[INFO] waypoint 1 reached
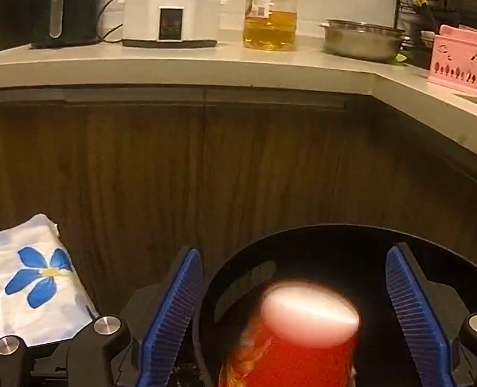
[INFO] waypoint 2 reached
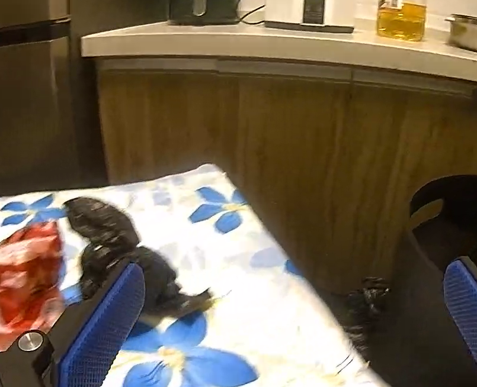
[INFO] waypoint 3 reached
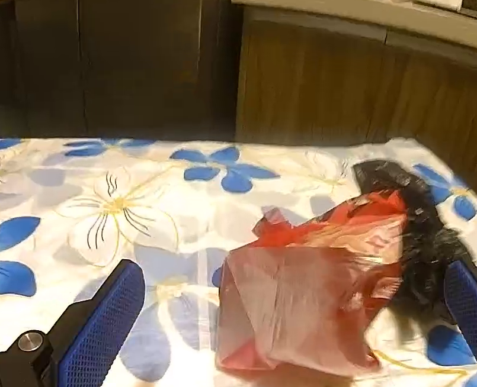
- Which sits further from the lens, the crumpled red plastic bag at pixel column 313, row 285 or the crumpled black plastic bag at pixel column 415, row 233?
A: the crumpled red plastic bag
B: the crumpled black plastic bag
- B
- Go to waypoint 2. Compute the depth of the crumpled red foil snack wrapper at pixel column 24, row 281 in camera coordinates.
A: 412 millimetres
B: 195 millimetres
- B
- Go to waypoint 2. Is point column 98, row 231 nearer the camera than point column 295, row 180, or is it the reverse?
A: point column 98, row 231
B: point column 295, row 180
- A
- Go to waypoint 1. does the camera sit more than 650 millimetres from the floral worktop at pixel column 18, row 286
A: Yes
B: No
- B
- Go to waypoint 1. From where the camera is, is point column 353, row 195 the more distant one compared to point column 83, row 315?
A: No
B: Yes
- B
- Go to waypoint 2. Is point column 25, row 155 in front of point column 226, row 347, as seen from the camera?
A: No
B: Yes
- A
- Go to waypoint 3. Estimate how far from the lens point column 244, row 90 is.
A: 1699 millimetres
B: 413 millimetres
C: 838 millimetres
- C
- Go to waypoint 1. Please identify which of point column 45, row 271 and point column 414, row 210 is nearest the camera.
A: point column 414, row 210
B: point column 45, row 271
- B
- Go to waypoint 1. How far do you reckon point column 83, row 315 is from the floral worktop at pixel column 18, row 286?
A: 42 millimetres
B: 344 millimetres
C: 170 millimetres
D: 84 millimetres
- D
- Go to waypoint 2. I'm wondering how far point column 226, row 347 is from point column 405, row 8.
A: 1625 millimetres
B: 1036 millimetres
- B
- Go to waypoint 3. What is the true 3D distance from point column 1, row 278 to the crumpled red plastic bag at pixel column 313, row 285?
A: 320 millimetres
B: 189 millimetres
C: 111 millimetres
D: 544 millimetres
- B
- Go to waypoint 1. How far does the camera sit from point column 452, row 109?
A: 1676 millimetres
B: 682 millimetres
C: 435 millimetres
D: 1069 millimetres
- C
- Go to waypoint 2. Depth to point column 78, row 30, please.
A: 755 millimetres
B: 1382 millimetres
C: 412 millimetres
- A
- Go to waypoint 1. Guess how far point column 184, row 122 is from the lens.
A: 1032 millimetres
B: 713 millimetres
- B
